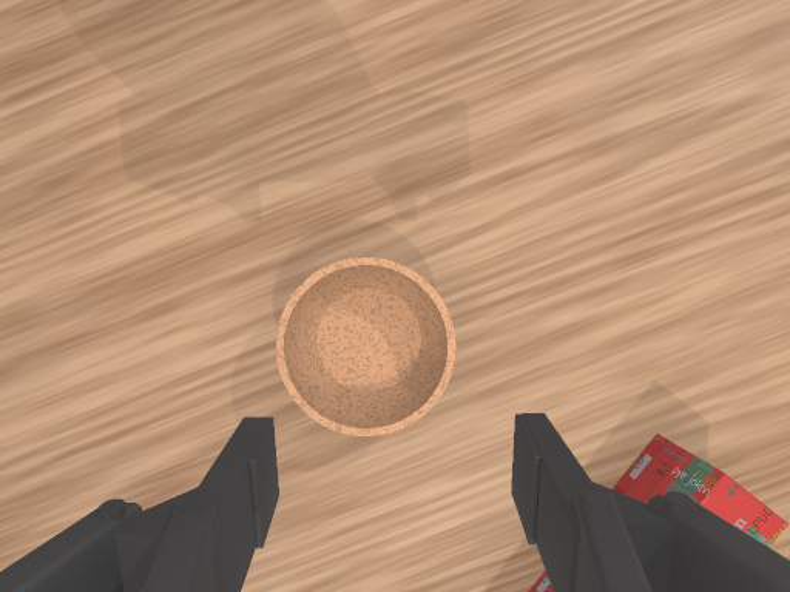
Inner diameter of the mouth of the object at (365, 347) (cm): 8.0
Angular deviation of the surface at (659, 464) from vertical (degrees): 0
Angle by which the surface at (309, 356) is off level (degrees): 61
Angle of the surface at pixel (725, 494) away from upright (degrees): 90
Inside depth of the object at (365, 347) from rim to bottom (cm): 3.2
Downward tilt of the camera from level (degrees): 88
